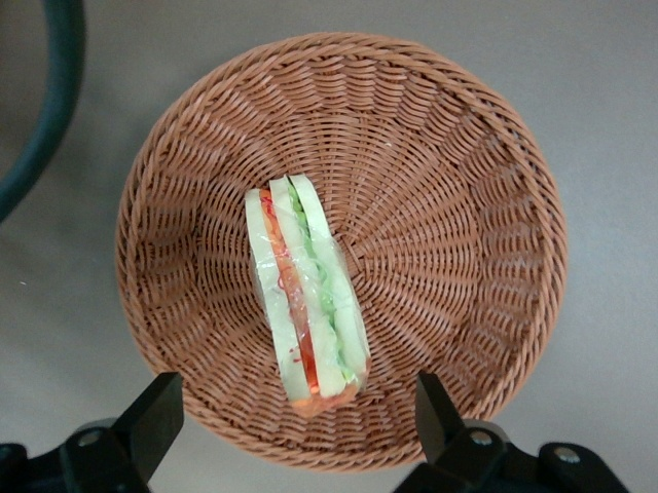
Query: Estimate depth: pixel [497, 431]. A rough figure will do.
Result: 11 cm
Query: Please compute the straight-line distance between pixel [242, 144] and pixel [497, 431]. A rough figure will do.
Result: 25 cm
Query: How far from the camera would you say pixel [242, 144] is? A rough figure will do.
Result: 29 cm
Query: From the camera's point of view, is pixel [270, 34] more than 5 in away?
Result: yep
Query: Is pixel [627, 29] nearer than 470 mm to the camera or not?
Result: yep
